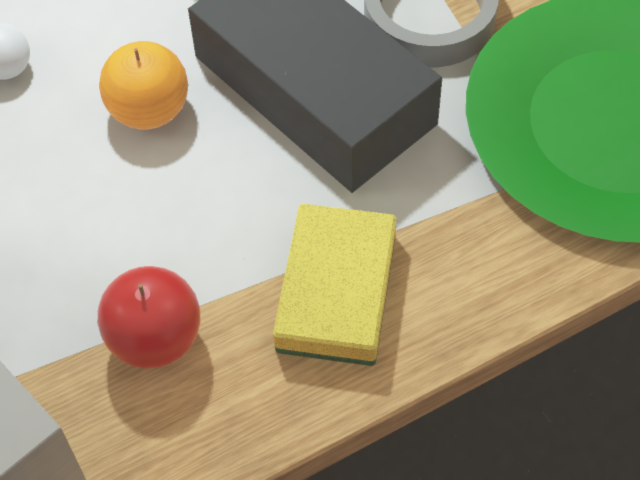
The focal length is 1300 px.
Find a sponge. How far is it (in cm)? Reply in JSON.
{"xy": [335, 284], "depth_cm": 81.5}
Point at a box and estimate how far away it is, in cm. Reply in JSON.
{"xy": [321, 79], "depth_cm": 86.4}
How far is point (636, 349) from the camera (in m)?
1.485
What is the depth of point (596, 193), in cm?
86.9
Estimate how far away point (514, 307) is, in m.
0.833
